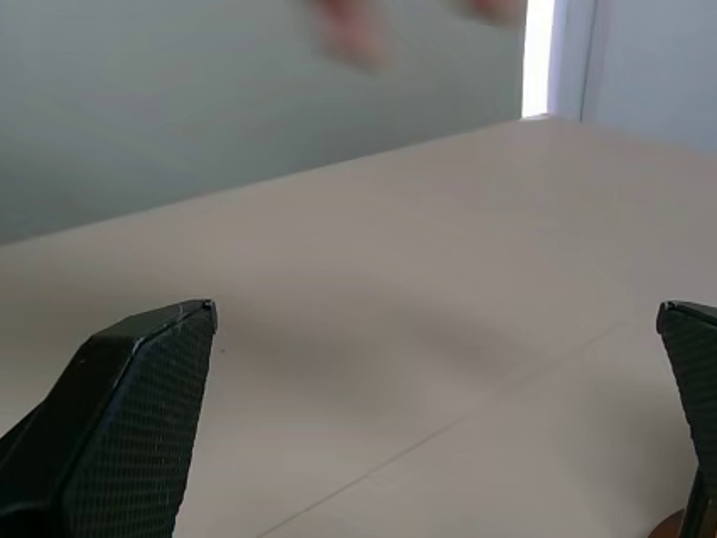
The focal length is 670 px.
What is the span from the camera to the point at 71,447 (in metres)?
0.061

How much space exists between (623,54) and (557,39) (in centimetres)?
9.5

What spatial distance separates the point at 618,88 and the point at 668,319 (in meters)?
0.924

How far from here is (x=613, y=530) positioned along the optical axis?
294 millimetres

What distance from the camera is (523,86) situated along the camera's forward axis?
37.63 inches

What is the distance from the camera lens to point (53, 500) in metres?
0.057

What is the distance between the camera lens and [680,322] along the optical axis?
9.6 cm

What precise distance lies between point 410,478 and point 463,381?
3.29 inches

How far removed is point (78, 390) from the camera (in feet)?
0.225

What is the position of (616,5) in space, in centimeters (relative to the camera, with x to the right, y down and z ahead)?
(35.0, -35.7, 89.7)

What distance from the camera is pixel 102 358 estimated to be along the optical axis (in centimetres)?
7.4

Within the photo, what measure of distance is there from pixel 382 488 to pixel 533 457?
8.0 cm

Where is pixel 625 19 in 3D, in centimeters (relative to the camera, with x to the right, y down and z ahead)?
(36.0, -33.8, 89.4)

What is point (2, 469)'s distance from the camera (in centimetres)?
6.0

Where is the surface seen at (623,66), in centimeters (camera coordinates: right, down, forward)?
(36.6, -28.0, 91.6)

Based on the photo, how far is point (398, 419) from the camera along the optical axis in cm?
36.8
